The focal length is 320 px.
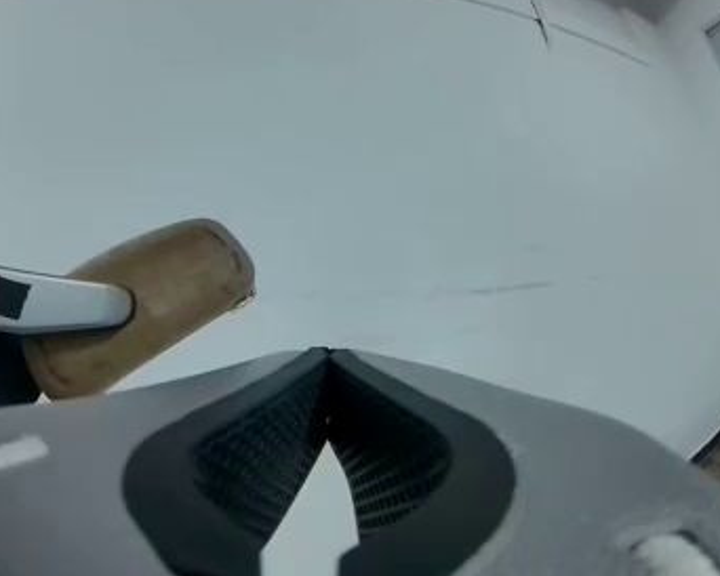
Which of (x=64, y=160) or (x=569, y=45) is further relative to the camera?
(x=569, y=45)

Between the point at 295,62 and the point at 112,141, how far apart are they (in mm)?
540

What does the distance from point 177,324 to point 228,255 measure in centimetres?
5.8

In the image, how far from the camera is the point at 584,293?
91.9 centimetres

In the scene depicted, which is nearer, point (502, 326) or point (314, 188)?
point (314, 188)

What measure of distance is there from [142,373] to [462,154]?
986mm

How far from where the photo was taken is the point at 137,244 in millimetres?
184

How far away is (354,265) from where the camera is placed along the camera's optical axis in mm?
754

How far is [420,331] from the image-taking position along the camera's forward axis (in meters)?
0.795

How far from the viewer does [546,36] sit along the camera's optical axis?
914 millimetres

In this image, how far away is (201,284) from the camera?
198 millimetres

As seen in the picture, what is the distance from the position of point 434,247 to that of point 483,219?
169mm

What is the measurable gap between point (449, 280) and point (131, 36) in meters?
1.134

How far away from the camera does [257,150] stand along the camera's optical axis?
0.692m

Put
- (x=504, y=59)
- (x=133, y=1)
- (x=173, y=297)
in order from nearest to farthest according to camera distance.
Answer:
1. (x=173, y=297)
2. (x=133, y=1)
3. (x=504, y=59)

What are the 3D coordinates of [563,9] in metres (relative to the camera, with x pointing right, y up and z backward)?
(0.978, 1.173, -0.958)

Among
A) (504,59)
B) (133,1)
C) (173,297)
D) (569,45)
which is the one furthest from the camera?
(569,45)

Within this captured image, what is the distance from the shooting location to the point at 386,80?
76.3cm

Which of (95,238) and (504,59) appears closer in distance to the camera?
(95,238)

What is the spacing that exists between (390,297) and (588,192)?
782 mm

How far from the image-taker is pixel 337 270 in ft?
2.446

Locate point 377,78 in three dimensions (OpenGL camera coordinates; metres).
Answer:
(0.061, 0.576, -0.758)

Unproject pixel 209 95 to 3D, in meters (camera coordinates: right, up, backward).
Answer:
(-0.387, 0.478, -0.654)
